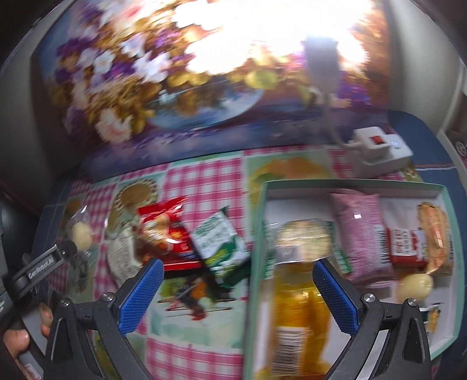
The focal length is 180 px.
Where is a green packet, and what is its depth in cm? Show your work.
Position in the image: (222, 250)
Edge pixels: (202, 258), (239, 236)
Span in the image = √((239 − 202)² + (258 − 236)²) = 43 px
True span ≈ 4.3 cm
Depth = focal length × true span / span in the image = 180 × 4.3 / 43 = 18.0 cm
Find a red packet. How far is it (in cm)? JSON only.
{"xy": [163, 232], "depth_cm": 18.1}
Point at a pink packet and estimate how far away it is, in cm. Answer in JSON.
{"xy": [364, 238], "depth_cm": 12.9}
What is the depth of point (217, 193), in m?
0.232
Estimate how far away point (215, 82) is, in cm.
18.6
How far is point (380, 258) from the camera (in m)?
0.116
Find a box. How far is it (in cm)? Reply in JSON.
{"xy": [284, 201], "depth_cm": 20.3}
